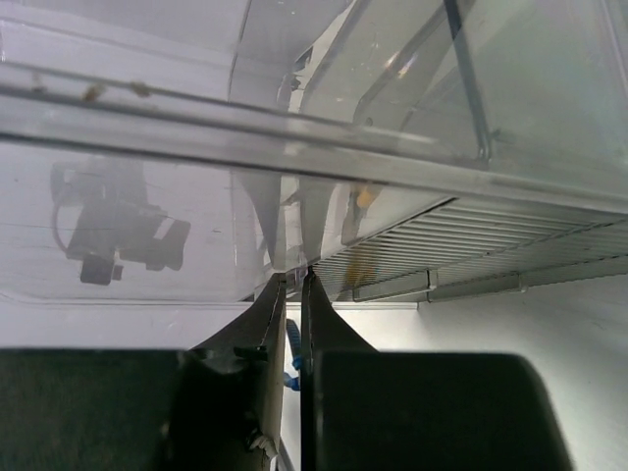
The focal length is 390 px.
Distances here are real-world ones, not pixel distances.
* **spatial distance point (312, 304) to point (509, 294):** 182 mm
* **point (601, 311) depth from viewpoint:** 189 mm
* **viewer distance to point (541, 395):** 32 mm
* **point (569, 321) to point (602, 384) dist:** 33 mm
